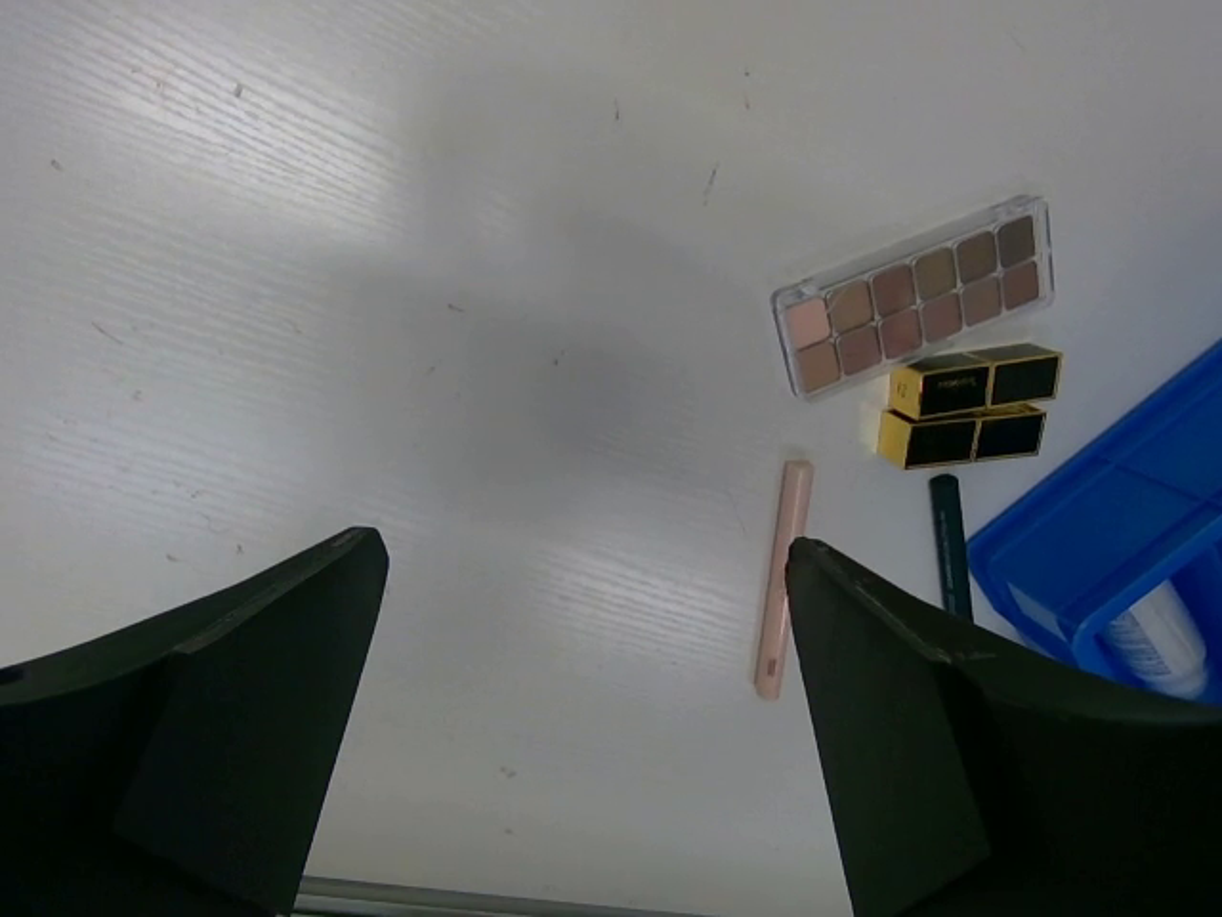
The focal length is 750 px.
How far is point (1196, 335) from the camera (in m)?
0.382
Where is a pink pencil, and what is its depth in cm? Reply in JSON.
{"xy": [799, 472], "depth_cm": 35.4}
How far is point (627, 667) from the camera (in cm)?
37.4
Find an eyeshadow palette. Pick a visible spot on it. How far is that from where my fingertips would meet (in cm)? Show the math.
Where the fingertips would meet: at (580, 549), depth ≈ 14.9 cm
Eyeshadow palette: at (875, 314), depth ≈ 33.2 cm
Ahead = object depth - fingertip depth = 33.2 - 14.9 = 18.3 cm
Right of the fingertips ≈ 12.3 cm
Down from the fingertips ≈ -8.4 cm
Total distance = √(ahead² + right² + down²) = √(18.3² + 12.3² + (-8.4)²) = 23.6 cm
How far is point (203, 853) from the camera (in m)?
0.086
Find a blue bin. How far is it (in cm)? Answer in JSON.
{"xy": [1127, 520], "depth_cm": 34.6}
